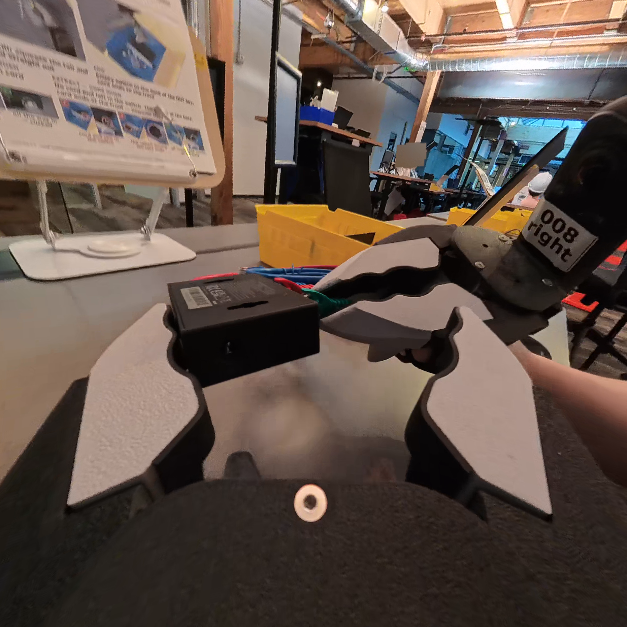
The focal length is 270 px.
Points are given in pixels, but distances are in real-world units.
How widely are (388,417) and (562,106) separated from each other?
293.00 inches

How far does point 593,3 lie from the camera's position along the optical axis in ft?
12.251

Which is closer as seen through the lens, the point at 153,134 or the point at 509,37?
the point at 153,134

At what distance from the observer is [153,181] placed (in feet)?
1.266

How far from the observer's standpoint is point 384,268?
0.154 meters

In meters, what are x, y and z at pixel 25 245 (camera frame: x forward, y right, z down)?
(0.418, -0.442, -0.104)

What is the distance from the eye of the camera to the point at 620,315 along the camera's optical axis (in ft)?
9.038

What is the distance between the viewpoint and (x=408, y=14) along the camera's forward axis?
4.467 m

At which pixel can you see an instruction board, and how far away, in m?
(95,94), 0.332 m

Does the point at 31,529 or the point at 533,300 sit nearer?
the point at 31,529

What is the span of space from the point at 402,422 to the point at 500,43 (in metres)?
6.609

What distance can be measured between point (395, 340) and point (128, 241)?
531mm

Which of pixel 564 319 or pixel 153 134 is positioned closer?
pixel 153 134

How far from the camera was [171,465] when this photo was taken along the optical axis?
0.063m

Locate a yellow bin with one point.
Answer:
(305,241)

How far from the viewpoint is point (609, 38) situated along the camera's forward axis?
356.6cm

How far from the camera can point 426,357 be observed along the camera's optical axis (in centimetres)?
16.5

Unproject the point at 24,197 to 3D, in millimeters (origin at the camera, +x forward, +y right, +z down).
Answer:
(2433, -2573, -1038)

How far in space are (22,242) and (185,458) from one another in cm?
57.7

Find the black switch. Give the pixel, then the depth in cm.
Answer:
(242, 318), 9.8 cm

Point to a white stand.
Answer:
(102, 252)

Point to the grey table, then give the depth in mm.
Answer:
(43, 332), 268 mm
